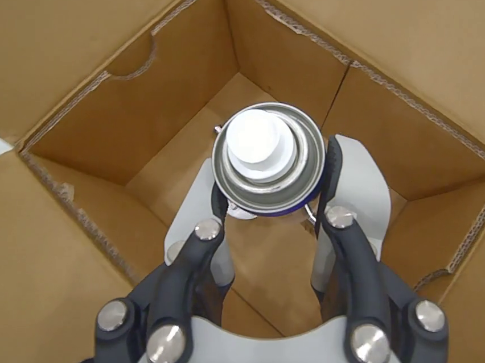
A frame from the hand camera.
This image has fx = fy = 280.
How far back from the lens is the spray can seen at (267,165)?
0.095 m
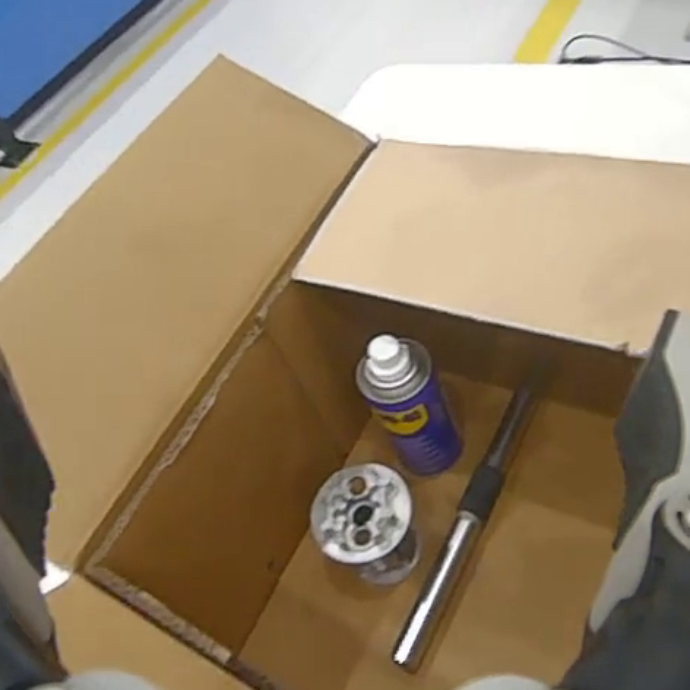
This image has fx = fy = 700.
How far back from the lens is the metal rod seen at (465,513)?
0.409 m
